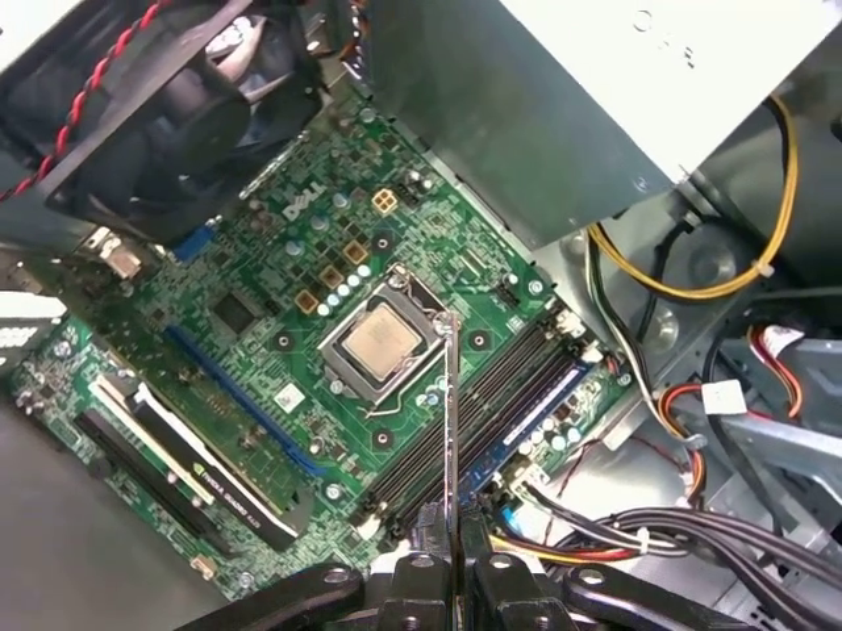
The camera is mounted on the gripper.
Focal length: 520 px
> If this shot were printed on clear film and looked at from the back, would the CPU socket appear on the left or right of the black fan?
left
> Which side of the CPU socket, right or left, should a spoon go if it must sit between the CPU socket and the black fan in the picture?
left
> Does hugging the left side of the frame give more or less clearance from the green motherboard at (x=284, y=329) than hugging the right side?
less
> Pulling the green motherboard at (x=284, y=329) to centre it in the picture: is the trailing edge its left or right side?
left
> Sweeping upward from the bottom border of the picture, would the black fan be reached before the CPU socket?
no
